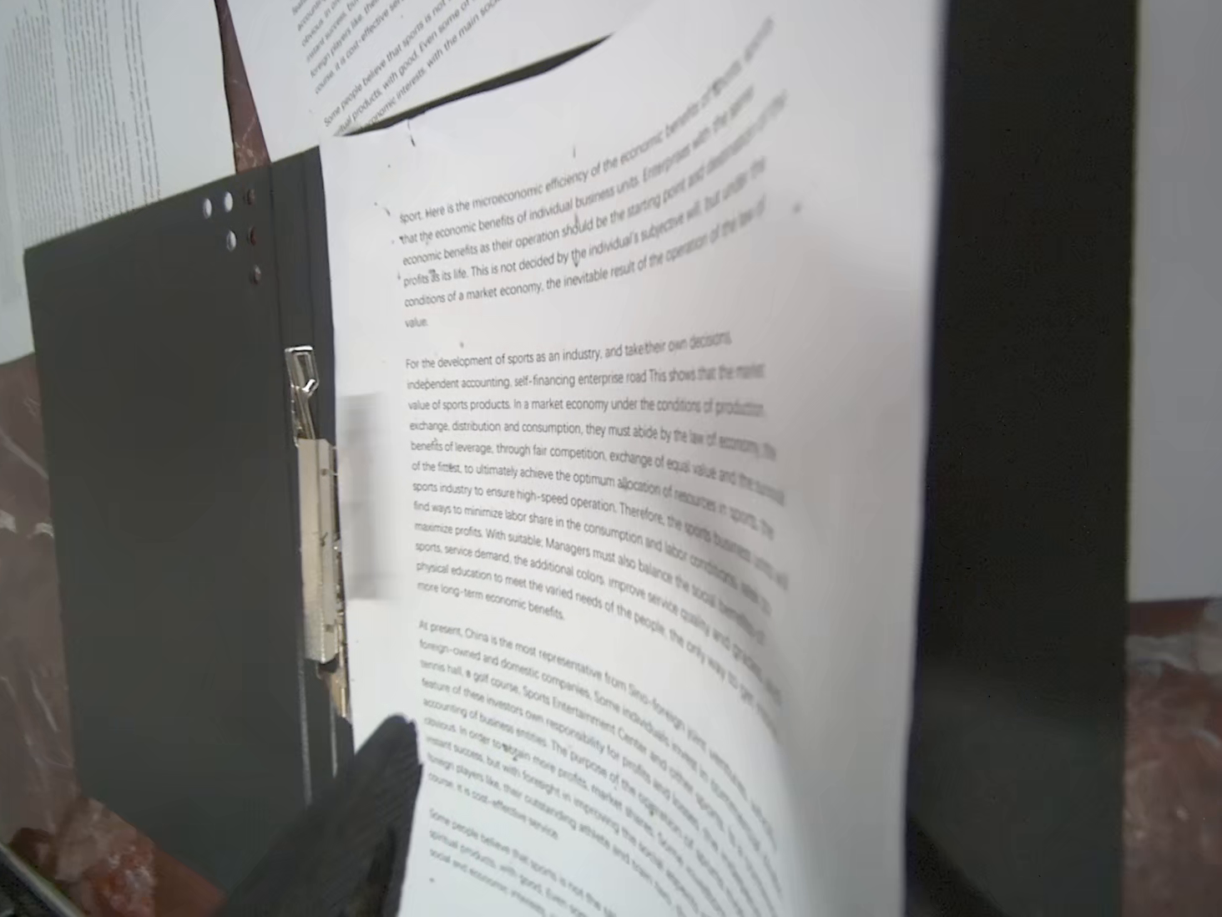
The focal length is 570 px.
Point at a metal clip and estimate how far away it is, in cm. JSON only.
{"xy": [318, 466], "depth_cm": 18.1}
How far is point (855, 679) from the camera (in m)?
0.129
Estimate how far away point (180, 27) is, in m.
0.246
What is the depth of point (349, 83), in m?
0.198
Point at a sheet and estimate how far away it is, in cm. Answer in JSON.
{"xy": [635, 243], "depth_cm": 14.8}
